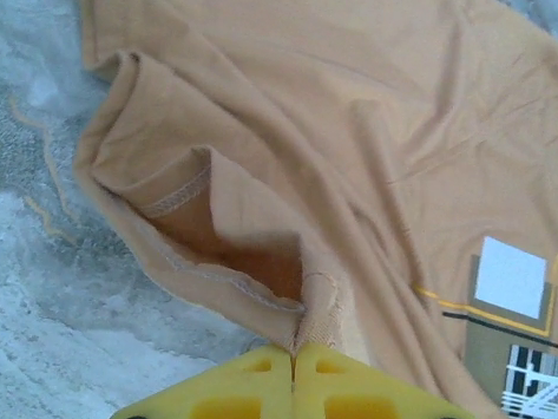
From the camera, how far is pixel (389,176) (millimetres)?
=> 272 mm
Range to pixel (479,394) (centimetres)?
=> 28.0 cm
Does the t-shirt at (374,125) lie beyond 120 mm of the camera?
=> yes
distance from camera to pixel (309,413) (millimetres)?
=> 65 mm
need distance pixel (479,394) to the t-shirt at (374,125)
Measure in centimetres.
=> 17.5 cm
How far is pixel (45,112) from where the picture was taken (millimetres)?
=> 210 mm
